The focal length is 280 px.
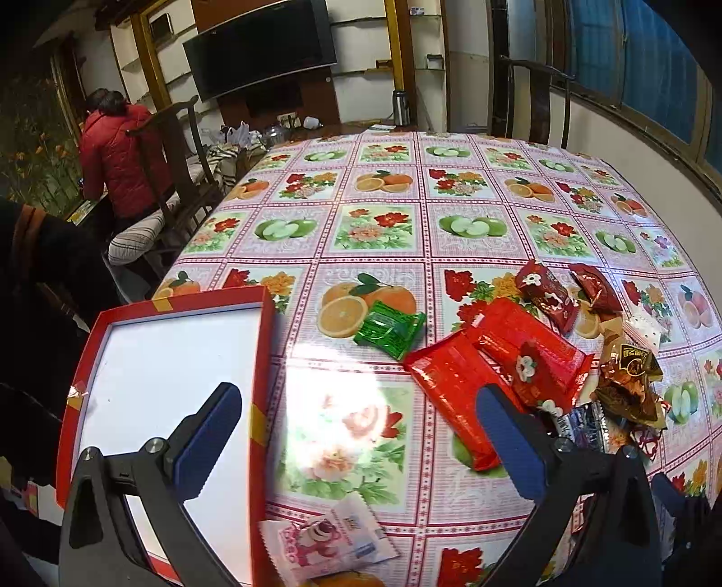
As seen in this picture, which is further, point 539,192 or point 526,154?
point 526,154

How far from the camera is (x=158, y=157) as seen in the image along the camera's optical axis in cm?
85.8

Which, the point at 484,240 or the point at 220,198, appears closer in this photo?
the point at 484,240

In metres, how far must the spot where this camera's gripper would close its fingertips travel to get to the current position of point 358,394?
0.080

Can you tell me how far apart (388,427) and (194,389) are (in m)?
0.170

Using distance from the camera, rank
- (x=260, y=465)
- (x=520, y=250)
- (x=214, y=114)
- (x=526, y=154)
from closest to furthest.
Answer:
(x=260, y=465) → (x=520, y=250) → (x=526, y=154) → (x=214, y=114)

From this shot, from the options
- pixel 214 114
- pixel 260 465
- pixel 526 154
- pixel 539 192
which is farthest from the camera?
pixel 214 114

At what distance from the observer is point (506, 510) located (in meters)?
0.128

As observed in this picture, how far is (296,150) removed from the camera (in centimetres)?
54.0

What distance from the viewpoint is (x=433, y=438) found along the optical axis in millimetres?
173

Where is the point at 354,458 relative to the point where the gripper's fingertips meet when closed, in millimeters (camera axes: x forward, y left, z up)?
(40, 3, -73)

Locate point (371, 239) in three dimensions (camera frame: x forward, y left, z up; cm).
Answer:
(31.1, -1.4, 7.3)

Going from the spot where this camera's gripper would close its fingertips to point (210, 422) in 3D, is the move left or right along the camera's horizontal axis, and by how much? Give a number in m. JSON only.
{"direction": "left", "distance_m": 0.050}

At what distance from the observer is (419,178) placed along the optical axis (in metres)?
0.396

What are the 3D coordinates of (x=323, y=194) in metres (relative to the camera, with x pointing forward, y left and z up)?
(0.395, 0.053, 0.163)

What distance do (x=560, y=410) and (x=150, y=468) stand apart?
19.3 cm

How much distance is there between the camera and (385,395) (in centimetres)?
19.9

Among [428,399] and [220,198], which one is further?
[220,198]

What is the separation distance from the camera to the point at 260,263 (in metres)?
0.311

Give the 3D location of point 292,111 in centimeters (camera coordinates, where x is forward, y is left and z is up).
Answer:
(191.9, 57.3, 164.7)

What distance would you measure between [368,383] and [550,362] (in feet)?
0.479

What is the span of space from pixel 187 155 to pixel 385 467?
308.8 cm

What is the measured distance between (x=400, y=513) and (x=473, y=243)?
26.9 centimetres

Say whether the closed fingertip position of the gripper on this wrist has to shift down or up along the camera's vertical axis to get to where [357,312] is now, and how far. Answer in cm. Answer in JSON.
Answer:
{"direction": "up", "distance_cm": 2.6}

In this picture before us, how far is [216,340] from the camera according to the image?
0.787 ft

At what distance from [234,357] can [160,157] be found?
1.229 meters

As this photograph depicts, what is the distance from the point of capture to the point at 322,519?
130 mm
